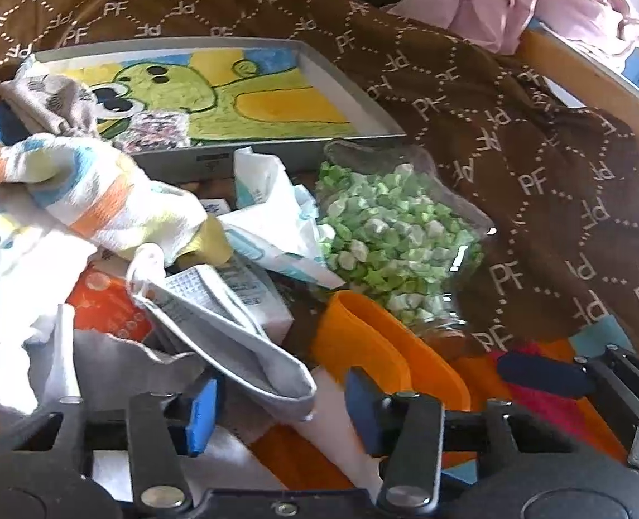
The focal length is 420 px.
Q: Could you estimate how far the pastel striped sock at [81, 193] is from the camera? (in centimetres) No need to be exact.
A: The camera sees the pastel striped sock at [81, 193] at a depth of 15 cm.
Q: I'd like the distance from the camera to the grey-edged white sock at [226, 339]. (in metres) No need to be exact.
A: The camera is separated from the grey-edged white sock at [226, 339] by 0.17 m.
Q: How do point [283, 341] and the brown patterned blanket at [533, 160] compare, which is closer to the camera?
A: Between the brown patterned blanket at [533, 160] and point [283, 341], the nearer to the camera turns out to be point [283, 341].
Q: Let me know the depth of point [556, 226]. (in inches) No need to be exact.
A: The distance between the lens and point [556, 226] is 14 in.
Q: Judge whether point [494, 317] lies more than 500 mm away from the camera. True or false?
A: false
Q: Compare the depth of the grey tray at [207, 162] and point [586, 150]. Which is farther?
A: From the camera's viewpoint, the farther of the grey tray at [207, 162] and point [586, 150] is point [586, 150].
